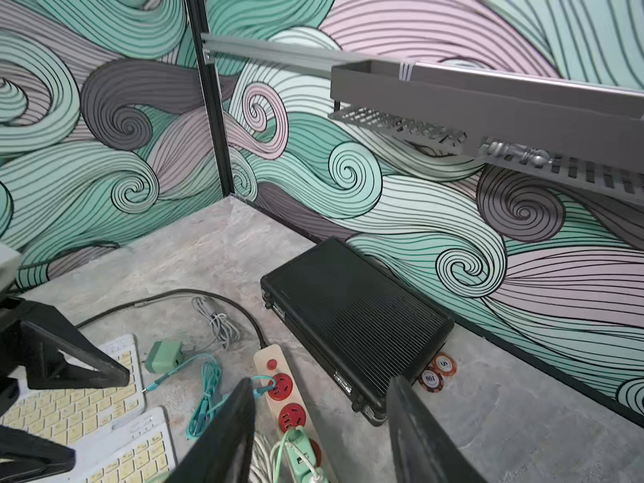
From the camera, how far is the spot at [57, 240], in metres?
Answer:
0.583
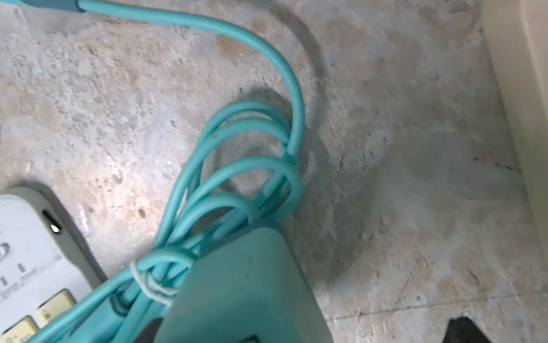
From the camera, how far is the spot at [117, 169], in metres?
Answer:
0.146
